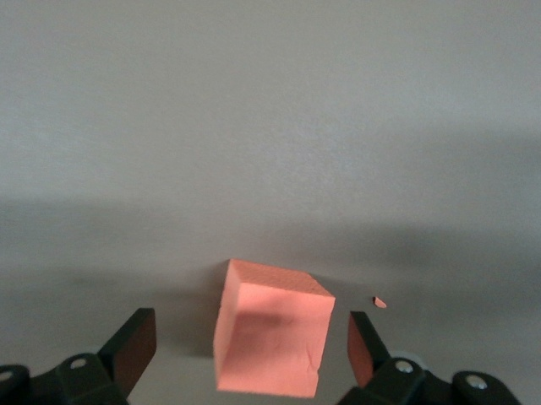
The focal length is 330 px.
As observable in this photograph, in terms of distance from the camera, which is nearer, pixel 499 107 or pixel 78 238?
pixel 78 238

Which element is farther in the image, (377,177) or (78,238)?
(377,177)

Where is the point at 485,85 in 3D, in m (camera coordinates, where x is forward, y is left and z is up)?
(0.265, -0.173, 0.099)

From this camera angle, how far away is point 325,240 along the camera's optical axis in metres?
0.24

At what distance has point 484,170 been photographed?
268mm

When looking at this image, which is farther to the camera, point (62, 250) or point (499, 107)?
point (499, 107)

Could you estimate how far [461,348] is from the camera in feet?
0.89

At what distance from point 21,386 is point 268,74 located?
0.21 metres

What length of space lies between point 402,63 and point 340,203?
11.9 cm

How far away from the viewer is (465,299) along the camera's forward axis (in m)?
0.27

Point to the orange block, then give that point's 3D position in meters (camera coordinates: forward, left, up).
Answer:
(270, 338), at (0.174, 0.001, -0.071)

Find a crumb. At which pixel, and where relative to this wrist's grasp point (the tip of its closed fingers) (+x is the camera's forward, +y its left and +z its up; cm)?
(380, 302), offset (8.9, -9.4, -1.3)

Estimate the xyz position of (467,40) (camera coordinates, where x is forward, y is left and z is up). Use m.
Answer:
(0.260, -0.155, 0.133)

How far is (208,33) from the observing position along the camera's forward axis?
0.726ft

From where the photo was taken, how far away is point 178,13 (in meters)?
0.22

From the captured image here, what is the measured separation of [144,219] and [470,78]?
0.896 ft

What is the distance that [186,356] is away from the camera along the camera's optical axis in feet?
0.75

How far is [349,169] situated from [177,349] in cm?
17.9

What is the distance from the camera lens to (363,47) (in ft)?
0.80
